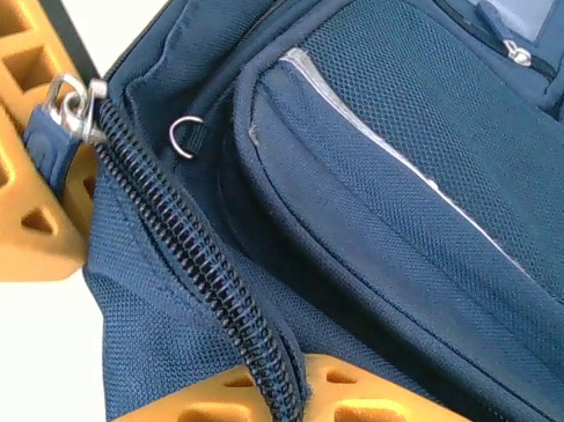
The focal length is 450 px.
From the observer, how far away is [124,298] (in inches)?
4.01

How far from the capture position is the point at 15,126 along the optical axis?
3.45 inches

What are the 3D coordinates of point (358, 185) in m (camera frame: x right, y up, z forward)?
(0.022, 0.007, 0.131)

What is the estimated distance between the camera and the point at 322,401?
7.1cm

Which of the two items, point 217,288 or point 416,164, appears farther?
point 416,164

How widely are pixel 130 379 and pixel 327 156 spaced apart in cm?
7.8

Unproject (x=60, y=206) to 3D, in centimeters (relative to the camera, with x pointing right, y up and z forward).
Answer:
(-4.3, 0.1, 9.0)

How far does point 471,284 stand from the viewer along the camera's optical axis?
12.9cm

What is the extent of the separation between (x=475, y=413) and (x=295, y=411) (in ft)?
0.244

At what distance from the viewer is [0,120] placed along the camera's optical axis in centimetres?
8.1

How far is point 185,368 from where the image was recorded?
0.321 feet

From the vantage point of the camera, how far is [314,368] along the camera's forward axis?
8.3 cm

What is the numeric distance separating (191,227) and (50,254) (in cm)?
3.6

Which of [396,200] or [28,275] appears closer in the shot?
[28,275]

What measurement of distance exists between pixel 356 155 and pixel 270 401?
8.3 cm

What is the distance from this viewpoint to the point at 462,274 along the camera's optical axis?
0.425 feet

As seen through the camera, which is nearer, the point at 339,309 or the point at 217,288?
the point at 217,288

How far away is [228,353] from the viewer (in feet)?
0.313

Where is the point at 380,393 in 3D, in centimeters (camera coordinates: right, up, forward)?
(1.6, -3.0, 7.3)

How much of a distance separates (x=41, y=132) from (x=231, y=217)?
5.8 centimetres

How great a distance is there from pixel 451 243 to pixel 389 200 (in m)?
0.022
